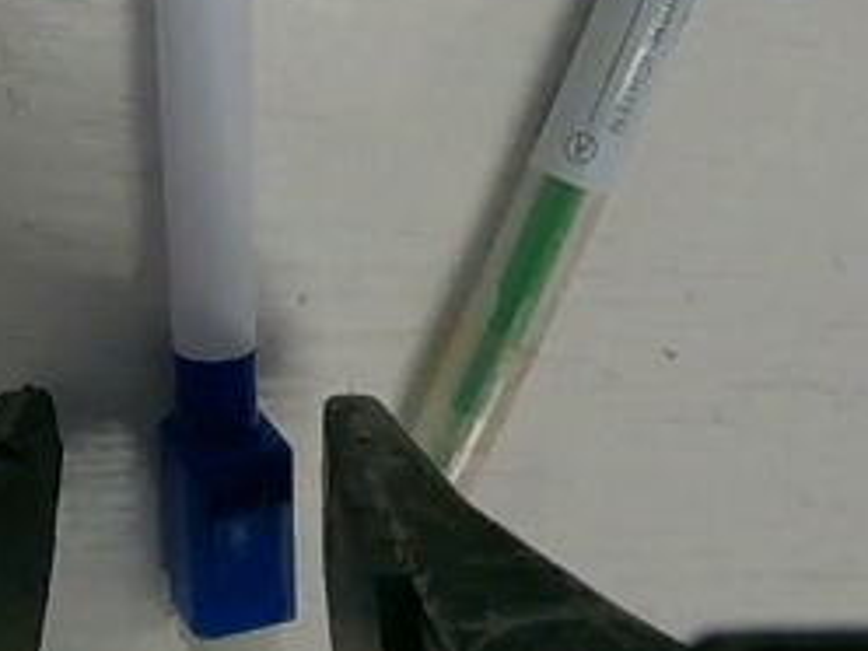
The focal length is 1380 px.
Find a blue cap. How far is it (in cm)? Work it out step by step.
Location: (225, 463)
Edges: (223, 361), (230, 633)
Span in the image = √((230 - 223)² + (633 - 361)²) = 272 px
Real span ≈ 3.1 cm
Depth = focal length × real span / span in the image = 1380 × 3.1 / 272 = 15.7 cm
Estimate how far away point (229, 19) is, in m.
0.137
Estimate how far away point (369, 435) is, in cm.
12.6
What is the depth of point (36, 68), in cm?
13.6
